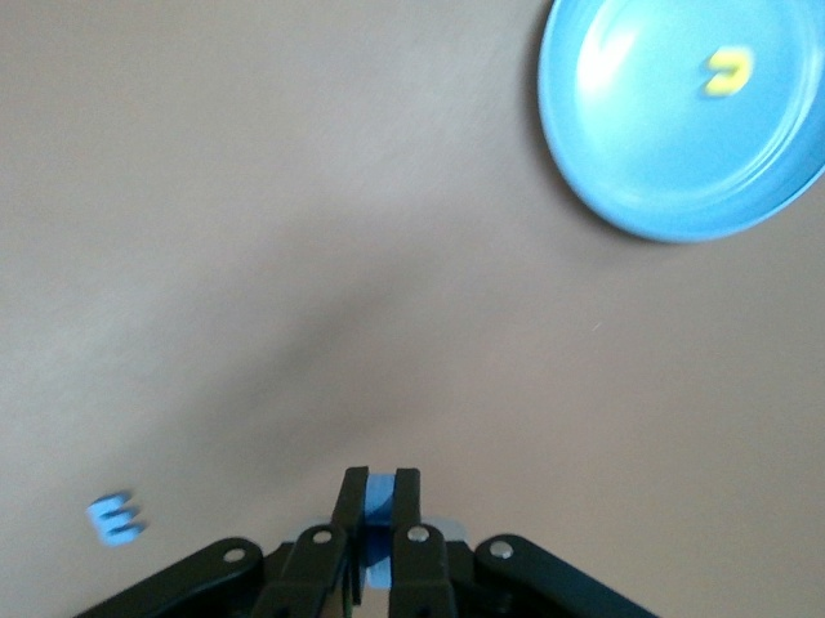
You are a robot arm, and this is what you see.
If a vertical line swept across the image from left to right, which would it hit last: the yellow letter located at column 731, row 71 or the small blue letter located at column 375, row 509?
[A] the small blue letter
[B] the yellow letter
B

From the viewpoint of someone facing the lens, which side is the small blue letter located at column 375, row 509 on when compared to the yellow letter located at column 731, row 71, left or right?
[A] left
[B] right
B

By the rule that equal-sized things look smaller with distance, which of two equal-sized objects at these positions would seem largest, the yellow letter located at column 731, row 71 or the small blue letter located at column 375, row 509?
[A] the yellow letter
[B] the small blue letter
B

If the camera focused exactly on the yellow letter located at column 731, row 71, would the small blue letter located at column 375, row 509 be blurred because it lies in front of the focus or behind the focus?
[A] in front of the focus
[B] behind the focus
A

